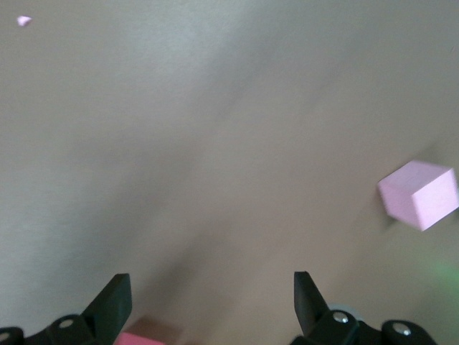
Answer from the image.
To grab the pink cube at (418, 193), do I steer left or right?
My answer: right.
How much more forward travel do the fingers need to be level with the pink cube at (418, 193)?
The pink cube at (418, 193): 17.7 centimeters.
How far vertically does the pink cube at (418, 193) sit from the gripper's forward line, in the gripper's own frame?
That's 1.4 centimeters up, gripper frame.
